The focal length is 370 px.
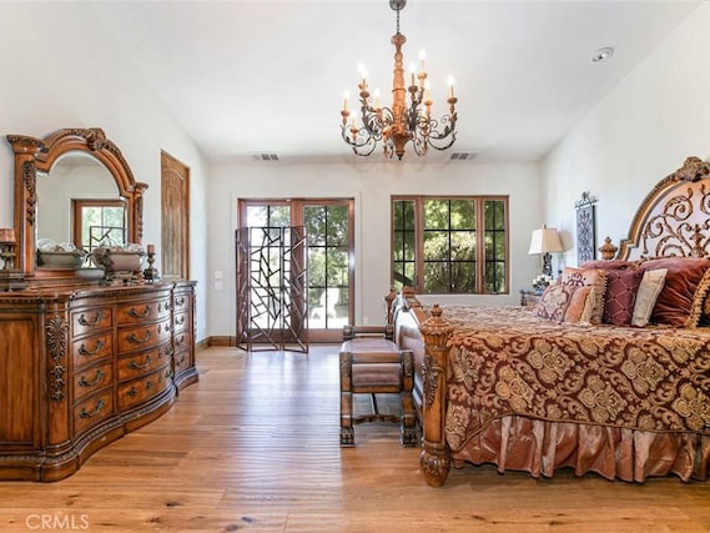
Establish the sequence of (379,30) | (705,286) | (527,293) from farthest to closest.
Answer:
(527,293) → (379,30) → (705,286)

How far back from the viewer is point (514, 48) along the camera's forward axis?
3.35 metres

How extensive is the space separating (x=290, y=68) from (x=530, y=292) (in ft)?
12.8

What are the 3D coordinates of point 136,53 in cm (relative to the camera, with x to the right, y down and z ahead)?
(-201, -197, 337)

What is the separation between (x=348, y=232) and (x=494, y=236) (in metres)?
2.18

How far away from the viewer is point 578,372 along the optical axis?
1968 millimetres

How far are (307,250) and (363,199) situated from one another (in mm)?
1125

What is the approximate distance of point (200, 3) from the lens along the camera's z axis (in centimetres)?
283

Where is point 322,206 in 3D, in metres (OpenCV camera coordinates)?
(-0.49, -0.90, 5.55)

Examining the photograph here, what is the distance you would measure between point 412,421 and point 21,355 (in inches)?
93.3

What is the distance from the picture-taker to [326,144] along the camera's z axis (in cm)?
494

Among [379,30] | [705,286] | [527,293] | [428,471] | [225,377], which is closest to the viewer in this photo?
[428,471]

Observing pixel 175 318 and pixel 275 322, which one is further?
pixel 275 322

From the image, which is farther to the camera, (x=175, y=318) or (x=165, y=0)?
(x=175, y=318)

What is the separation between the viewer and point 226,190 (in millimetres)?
5470

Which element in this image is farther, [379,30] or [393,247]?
[393,247]

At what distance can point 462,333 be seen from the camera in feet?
6.87

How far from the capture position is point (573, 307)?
256cm

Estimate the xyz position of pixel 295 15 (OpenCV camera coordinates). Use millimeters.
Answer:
(-481, -2006, 2956)

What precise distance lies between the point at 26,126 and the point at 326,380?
10.3 ft

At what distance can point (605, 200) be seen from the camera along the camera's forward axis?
4.01 metres

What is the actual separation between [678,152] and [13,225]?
16.0 ft

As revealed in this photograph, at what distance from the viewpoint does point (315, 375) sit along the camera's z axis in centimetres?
402
